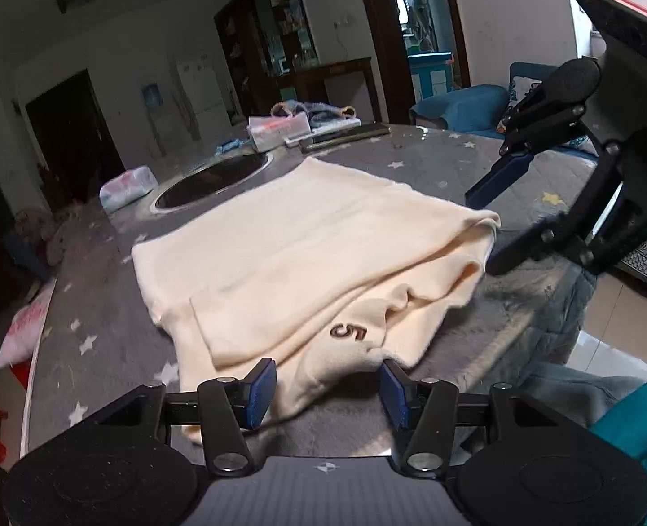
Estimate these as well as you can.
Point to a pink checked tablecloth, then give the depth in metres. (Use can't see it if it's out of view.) can't see it
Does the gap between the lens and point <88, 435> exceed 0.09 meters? No
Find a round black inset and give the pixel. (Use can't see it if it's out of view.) <216, 182>
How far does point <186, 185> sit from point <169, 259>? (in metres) About 0.340 meters
